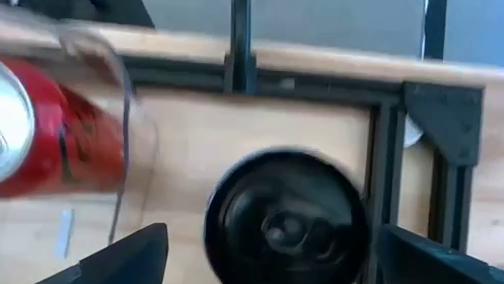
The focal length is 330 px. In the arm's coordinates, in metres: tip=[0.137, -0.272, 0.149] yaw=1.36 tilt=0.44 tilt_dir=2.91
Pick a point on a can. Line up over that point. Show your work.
Can: at (15, 139)
Spot straight below the gripper: (254, 220)
Offset right in the picture ~ -0.102 m
Offset up in the picture ~ 0.037 m
Picture right, in the arm's axes = (cos(yaw), sin(yaw)) = (cos(1.36), sin(1.36)) = (0.209, 0.978)
Picture up, in the arm's axes = (-sin(yaw), cos(yaw)) = (-0.978, 0.209)
Move = offset right * picture right + offset up * picture up = -0.102 * (0.209, 0.978) + 0.037 * (-0.978, 0.209) = (-0.058, -0.092) m
New position = tip + move = (0.137, -0.272) + (-0.058, -0.092) = (0.079, -0.364) m
Distance to move = sqrt((-0.058)**2 + (-0.092)**2) = 0.109 m
Already lined up (within 0.02 m)? 0.109 >= 0.02, so no
